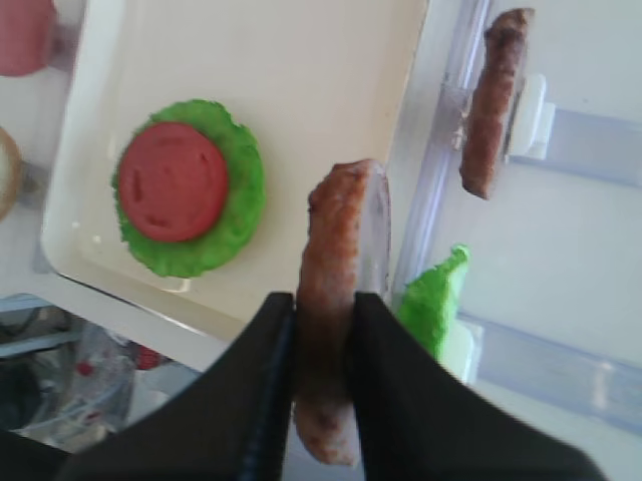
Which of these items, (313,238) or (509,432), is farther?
(313,238)

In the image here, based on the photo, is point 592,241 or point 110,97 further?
point 110,97

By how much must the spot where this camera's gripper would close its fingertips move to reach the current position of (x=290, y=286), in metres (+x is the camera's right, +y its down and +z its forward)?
(-0.022, 0.017, 0.210)

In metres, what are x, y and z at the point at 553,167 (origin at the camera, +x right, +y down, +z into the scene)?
(0.129, -0.032, 0.278)

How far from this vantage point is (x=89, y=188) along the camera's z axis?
39.3cm

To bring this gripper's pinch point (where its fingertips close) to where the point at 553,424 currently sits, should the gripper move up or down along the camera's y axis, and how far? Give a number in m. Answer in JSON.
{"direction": "down", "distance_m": 0.086}

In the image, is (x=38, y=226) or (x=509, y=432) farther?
(x=38, y=226)

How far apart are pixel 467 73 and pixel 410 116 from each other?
4.1 cm

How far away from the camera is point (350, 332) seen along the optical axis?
112mm

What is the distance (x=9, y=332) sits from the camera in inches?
60.52

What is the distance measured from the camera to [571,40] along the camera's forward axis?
276 millimetres

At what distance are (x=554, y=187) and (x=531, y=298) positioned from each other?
0.06 meters

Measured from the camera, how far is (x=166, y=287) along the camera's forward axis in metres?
0.37

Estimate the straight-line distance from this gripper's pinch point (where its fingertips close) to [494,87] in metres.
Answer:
0.13

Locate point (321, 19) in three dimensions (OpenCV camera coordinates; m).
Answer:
(-0.002, -0.136, 0.326)

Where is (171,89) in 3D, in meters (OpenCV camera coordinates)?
(-0.114, -0.100, 0.366)

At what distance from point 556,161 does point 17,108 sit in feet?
1.37

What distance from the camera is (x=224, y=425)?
0.07 meters

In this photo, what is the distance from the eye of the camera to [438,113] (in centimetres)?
30.2

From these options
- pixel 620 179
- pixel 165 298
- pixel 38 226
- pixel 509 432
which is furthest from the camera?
pixel 38 226

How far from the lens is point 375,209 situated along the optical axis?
0.14 metres

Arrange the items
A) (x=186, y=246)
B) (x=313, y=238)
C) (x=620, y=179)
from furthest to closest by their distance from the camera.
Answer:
(x=186, y=246)
(x=620, y=179)
(x=313, y=238)

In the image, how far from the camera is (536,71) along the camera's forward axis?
28.2 cm

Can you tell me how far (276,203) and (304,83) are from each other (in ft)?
0.27

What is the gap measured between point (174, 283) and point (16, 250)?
162 millimetres

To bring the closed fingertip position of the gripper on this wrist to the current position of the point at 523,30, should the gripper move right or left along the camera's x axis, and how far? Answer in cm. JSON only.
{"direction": "right", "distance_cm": 8.1}

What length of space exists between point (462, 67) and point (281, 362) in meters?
0.25
